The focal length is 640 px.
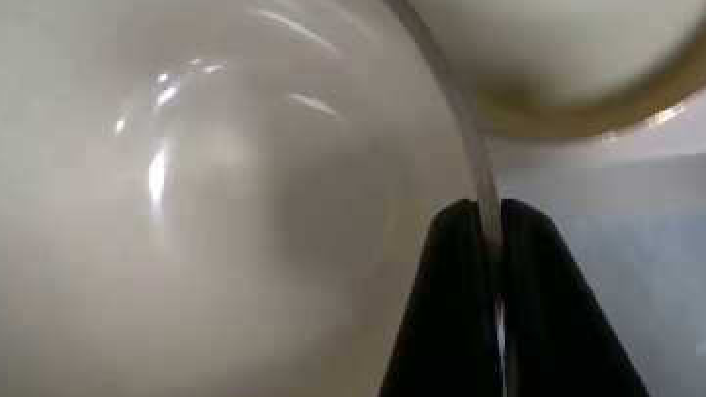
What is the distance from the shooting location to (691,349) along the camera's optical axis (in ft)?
1.84

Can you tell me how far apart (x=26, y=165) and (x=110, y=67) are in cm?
3.4

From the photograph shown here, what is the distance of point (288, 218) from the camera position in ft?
0.63

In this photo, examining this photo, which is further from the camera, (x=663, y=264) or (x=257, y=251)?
(x=663, y=264)

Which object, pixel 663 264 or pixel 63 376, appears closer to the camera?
pixel 63 376

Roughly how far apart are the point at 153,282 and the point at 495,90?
134 mm

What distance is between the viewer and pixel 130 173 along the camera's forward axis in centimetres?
19.8

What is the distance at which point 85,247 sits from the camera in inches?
7.62

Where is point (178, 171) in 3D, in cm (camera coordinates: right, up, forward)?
(-5.1, 0.8, 20.0)

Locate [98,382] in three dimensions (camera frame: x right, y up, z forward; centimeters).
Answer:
(-6.8, -5.1, 18.3)

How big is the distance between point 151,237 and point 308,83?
0.07m

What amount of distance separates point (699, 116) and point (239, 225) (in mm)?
163

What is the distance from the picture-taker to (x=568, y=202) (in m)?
0.50

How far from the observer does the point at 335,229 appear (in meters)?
0.19

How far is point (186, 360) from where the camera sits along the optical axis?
0.623 feet

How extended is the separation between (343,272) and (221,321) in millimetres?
40

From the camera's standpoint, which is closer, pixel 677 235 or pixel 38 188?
pixel 38 188

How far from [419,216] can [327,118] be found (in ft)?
0.12

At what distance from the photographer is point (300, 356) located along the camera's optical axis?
7.30 inches

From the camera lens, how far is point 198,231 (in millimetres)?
200

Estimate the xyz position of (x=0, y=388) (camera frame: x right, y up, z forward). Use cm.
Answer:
(-8.8, -4.8, 17.2)
